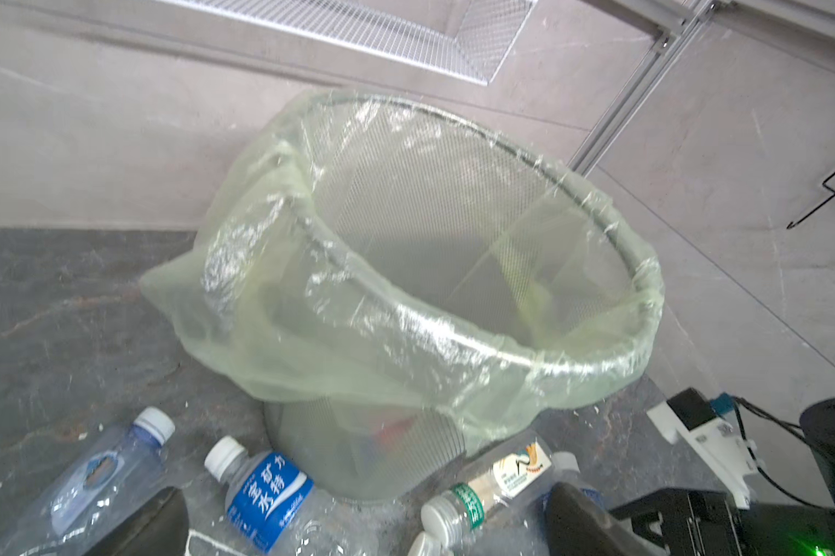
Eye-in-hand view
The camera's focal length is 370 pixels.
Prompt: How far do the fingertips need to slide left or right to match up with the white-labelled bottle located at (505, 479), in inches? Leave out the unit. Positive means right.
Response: 5.6

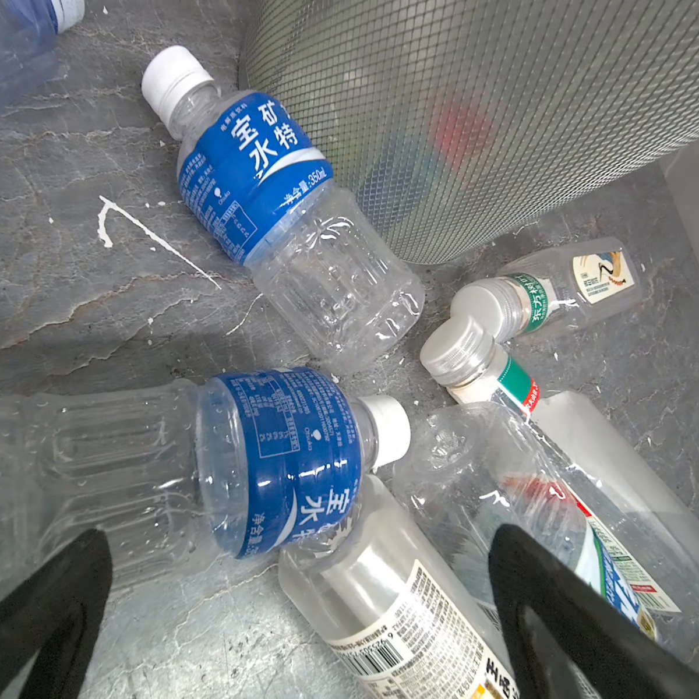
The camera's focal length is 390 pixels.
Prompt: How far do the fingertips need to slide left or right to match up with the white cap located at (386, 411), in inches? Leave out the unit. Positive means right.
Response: 1.6

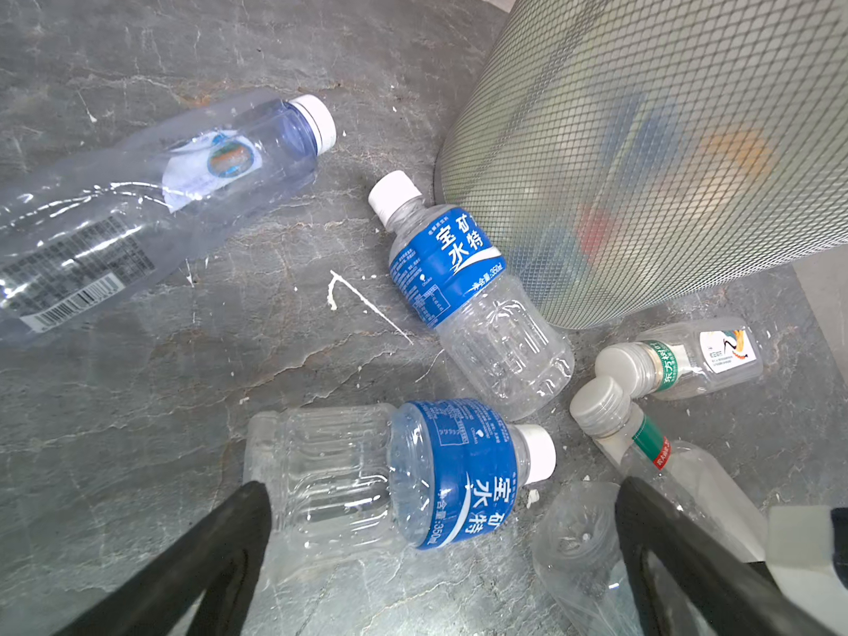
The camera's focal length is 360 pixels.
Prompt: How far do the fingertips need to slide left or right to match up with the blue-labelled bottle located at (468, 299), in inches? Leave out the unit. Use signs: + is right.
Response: 0.6

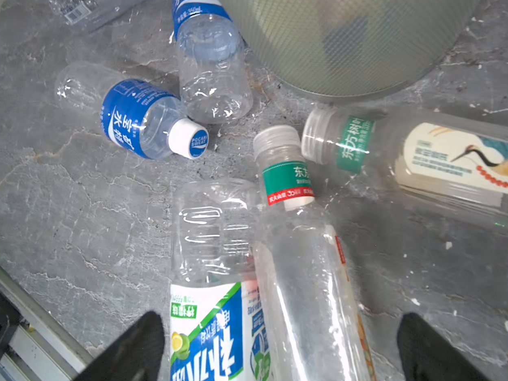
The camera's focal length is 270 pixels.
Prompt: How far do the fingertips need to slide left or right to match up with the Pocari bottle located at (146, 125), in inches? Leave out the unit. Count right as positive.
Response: -4.5

